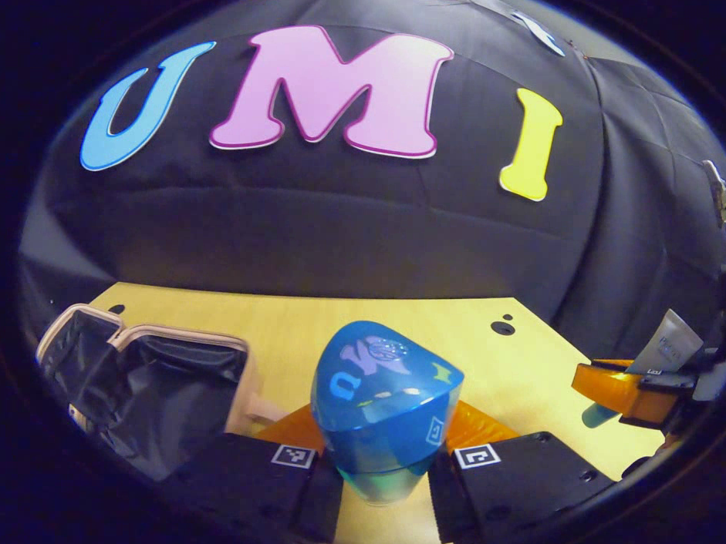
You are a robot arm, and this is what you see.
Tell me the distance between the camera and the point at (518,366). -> 341mm.
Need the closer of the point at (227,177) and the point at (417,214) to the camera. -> The point at (227,177).
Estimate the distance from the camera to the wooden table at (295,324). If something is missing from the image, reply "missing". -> 437mm.
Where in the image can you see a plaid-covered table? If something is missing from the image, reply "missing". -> missing
